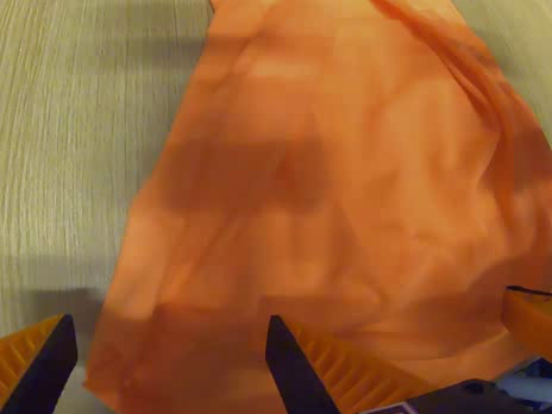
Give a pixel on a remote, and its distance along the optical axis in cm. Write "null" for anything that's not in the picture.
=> null
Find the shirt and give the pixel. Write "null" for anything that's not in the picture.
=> (351, 173)
